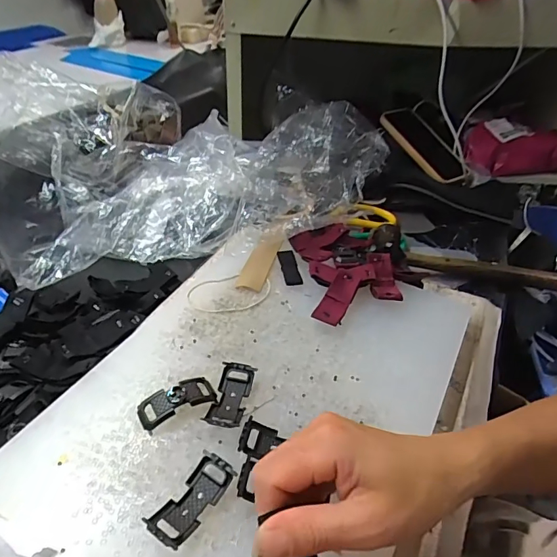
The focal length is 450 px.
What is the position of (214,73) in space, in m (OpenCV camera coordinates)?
(-0.131, -0.419, 0.920)

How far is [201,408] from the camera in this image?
341mm

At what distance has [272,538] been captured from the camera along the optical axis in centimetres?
20.1

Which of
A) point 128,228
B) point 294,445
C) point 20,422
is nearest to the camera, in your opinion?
point 294,445

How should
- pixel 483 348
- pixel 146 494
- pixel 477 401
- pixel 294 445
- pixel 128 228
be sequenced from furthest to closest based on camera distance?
pixel 128 228 > pixel 483 348 > pixel 477 401 > pixel 146 494 > pixel 294 445

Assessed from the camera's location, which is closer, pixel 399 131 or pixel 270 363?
pixel 270 363

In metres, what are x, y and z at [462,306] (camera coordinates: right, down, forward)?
(0.191, 0.029, 0.470)

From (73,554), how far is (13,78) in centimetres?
56.2

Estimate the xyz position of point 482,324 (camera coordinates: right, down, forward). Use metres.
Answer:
(0.208, 0.047, 0.461)

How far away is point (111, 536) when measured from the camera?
0.895 ft

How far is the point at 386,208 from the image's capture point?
66.8 cm

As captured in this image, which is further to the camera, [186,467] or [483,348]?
[483,348]

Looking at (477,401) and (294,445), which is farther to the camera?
(477,401)

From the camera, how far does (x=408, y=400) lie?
0.362m

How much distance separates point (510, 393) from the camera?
0.491m

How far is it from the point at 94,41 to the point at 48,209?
2.312ft

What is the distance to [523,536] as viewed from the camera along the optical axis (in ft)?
1.315

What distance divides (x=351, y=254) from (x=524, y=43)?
1.352 feet

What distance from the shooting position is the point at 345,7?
56.5 centimetres

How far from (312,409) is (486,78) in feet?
2.260

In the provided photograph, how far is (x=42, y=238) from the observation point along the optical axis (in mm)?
565

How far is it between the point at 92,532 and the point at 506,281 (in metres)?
0.495

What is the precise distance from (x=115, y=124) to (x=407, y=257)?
0.440 m
